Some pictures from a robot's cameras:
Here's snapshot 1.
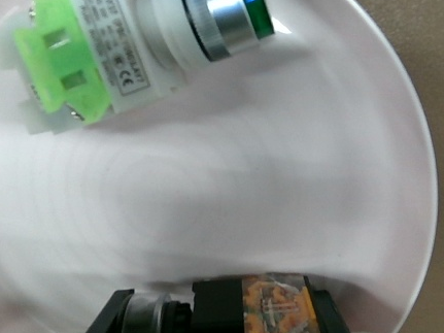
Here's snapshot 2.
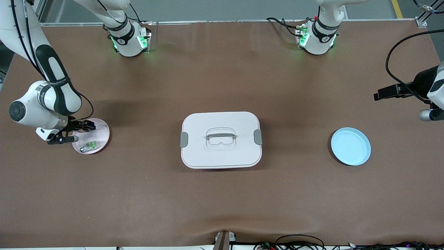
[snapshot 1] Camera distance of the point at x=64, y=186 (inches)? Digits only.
6.1

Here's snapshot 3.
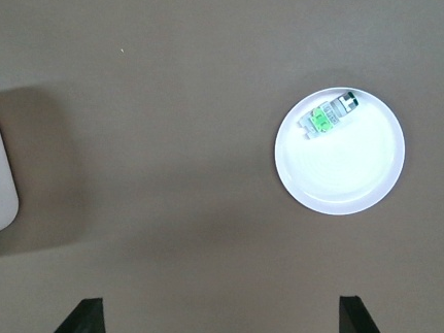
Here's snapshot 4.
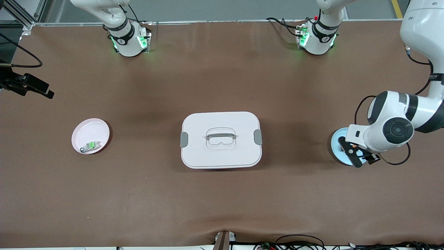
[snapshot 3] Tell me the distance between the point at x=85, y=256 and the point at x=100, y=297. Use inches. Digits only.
2.9

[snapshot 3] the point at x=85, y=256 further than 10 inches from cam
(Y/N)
Y

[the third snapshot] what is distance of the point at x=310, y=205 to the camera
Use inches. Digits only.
23.0

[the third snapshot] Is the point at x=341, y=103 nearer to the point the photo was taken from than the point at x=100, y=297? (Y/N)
Y

